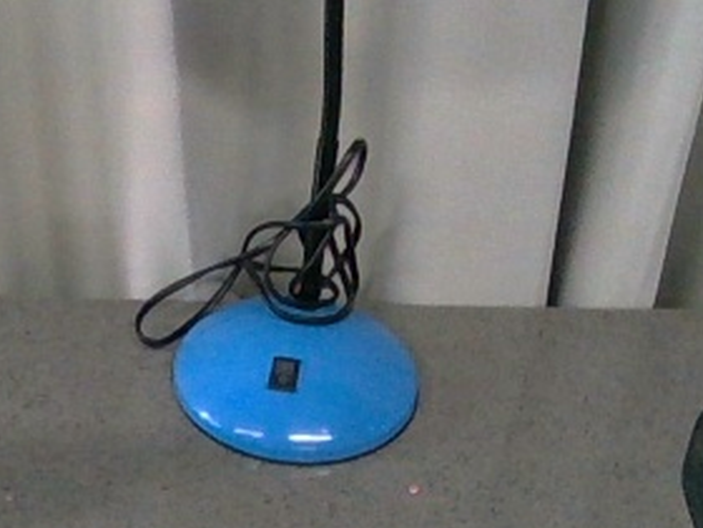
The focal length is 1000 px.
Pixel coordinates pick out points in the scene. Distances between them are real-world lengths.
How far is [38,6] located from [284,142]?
0.549 ft

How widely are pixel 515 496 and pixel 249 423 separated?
0.449ft

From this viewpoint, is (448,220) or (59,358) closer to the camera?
(59,358)

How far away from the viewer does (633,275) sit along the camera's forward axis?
2.173ft

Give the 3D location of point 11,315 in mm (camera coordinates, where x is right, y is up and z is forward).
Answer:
(-212, -33, 604)

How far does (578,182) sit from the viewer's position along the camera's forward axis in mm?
630

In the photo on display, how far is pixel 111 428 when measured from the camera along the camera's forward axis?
532mm

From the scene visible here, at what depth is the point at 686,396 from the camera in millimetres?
605

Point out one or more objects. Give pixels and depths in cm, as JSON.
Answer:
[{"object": "blue desk lamp", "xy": [300, 378], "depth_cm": 53.8}]

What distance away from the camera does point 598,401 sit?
0.594 metres

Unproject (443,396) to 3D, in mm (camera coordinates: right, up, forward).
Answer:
(49, -73, 584)

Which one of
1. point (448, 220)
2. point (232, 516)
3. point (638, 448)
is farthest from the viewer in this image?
point (448, 220)

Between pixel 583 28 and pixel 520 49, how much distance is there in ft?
0.109

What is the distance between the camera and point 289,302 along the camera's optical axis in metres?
0.579

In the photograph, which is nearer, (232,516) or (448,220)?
(232,516)

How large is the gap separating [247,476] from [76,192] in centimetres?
21.7

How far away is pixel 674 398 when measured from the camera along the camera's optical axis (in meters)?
0.604

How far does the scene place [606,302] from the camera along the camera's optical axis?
26.46 inches
